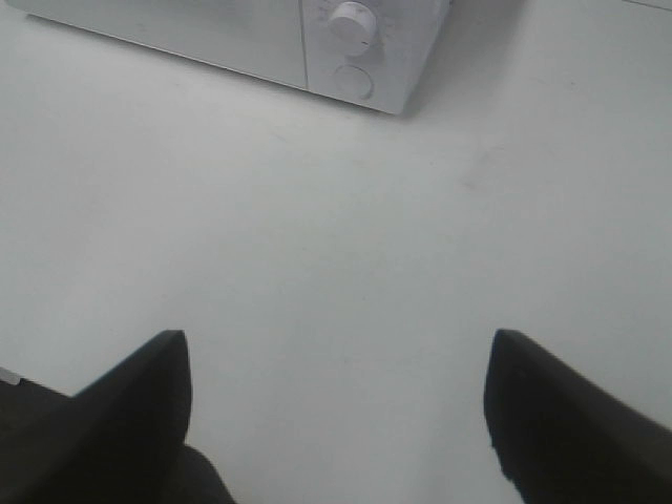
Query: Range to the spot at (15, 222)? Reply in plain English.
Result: Looks like 45.2 centimeters.
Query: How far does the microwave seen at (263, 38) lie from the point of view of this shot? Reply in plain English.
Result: It's about 46.0 centimeters away.
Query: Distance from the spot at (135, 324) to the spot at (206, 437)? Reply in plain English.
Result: I get 10.3 centimeters.
